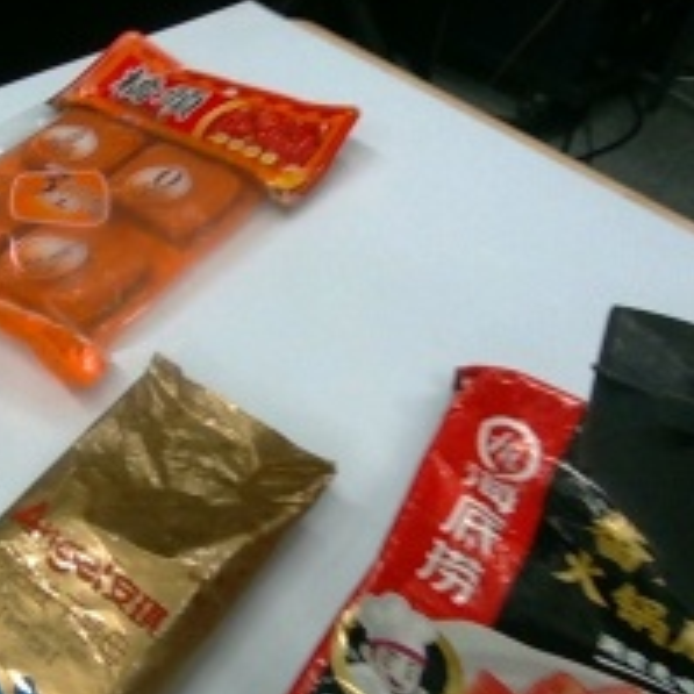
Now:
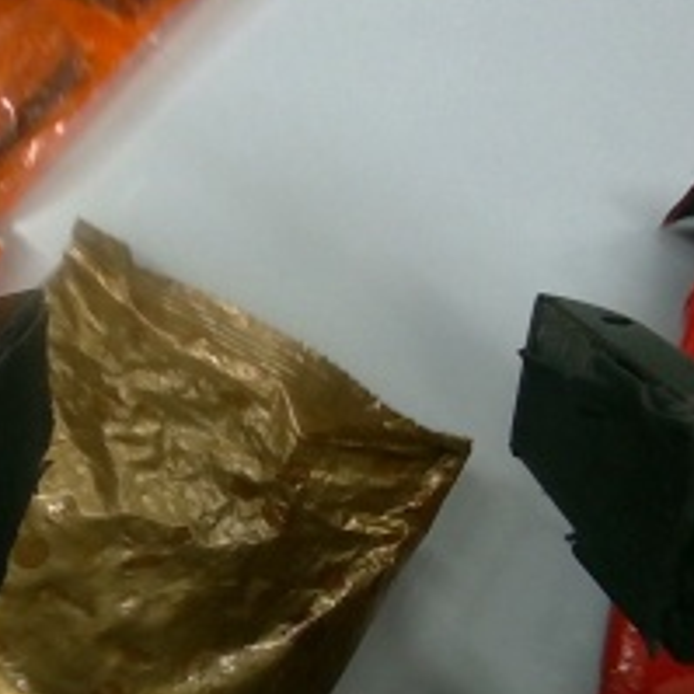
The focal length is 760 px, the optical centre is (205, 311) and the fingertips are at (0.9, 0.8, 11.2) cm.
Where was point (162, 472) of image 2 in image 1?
[190, 473]
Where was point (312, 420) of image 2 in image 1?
[264, 459]
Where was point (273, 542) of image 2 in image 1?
[241, 504]
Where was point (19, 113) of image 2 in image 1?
[122, 295]
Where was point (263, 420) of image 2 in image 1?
[240, 457]
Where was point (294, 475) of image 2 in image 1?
[253, 481]
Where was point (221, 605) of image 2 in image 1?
[216, 524]
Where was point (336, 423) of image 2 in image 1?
[276, 460]
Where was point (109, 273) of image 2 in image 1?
[168, 381]
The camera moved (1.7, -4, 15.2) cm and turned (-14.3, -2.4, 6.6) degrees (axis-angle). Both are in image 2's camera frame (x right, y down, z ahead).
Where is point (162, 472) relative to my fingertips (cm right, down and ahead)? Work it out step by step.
Same point in image 1: (190, 473)
Lens distortion: small
Corrected for the turn = (190, 473) rotated by (14.3, 2.4, -6.6) degrees = (229, 280)
Parallax in y = 280 - 472 = -192 px
Pixels from centre = 280 - 311 = -31 px
Depth = (focal length · move down - pixels from centre · move ahead) / parallax = (760 · (-4) - (-31) · 15.2) / (-192) = (-3040 - (-471.2)) / (-192) = -2568.8 / (-192) = 13.4 cm
Right of the camera = (x - centre x) · depth / focal length = (162 - 205) · 13.4 / 760 = -0.8 cm
Down from the camera = (y - centre y) · depth / focal length = (472 - 311) · 13.4 / 760 = 2.8 cm
Offset = (right, down, depth) - fingertips = (-0.8, 2.8, 13.4) - (0.9, 0.8, 11.2) = (-1.7, 2.0, 2.2) cm
Would the fingertips close on that exact spot? no
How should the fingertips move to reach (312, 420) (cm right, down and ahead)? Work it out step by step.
Same point in image 1: (264, 459)
Lens distortion: small
Corrected for the turn = (264, 459) rotated by (14.3, 2.4, -6.6) degrees = (301, 259)
Parallax in y = 259 - 420 = -161 px
Pixels from centre = 259 - 311 = -52 px
Depth = (focal length · move down - pixels from centre · move ahead) / parallax = (760 · (-4) - (-52) · 15.2) / (-161) = (-3040 - (-790.4)) / (-161) = -2249.6 / (-161) = 14.0 cm
Right of the camera = (x - centre x) · depth / focal length = (312 - 205) · 14.0 / 760 = 2.0 cm
Down from the camera = (y - centre y) · depth / focal length = (420 - 311) · 14.0 / 760 = 2.0 cm
Offset = (right, down, depth) - fingertips = (2.0, 2.0, 14.0) - (0.9, 0.8, 11.2) = (1.1, 1.2, 2.8) cm
Would the fingertips close on that exact spot? no
